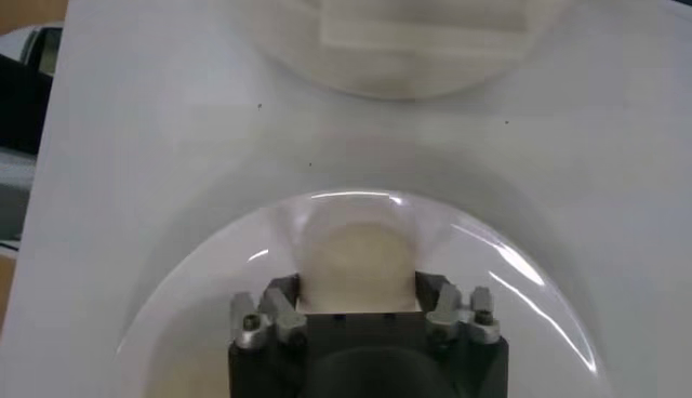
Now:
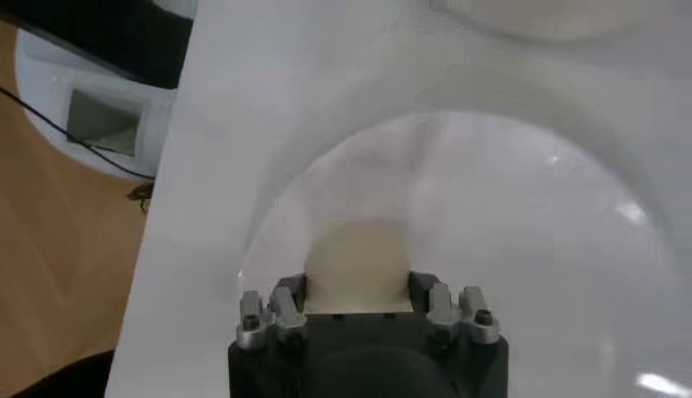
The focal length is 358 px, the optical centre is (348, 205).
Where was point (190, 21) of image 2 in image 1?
hidden
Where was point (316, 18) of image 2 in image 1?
[176, 106]
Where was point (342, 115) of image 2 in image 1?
[213, 204]
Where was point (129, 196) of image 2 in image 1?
hidden
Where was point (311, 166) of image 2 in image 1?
[173, 271]
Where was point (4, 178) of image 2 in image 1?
out of view
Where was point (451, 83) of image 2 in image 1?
[326, 153]
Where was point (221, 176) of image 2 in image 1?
[85, 292]
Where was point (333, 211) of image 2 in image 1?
[208, 315]
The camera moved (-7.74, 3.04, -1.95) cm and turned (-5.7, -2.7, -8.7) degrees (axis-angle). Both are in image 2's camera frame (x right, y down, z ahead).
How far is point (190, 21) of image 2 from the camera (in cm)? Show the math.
In image 1: hidden, so can't triangulate
Depth by eye ≈ 80.6 cm
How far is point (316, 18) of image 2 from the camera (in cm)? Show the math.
In image 1: (176, 106)
Lens distortion: small
With the camera's turn undone = (176, 106) rotated by (5.7, 2.7, 8.7) degrees = (210, 45)
Disparity in x = 210 - 316 = -106 px
Pixels from centre = 210 - 348 = -138 px
Depth = (focal length · move right - pixels from centre · move ahead) / disparity = (358 · (-7.74) - (-138) · (-1.95)) / (-106) = (-2770.92 - 269.1) / (-106) = -3040.02 / (-106) = 28.7 cm
